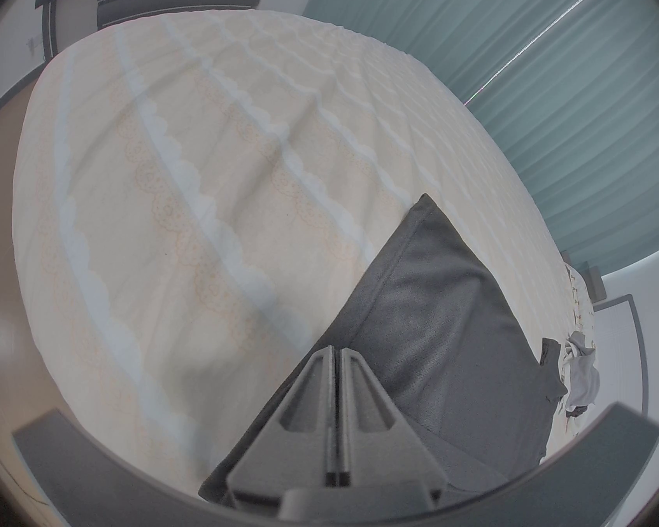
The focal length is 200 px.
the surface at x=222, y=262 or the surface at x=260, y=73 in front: The surface at x=222, y=262.
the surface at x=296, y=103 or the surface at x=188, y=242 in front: The surface at x=188, y=242.
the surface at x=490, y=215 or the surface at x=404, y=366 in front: The surface at x=404, y=366.
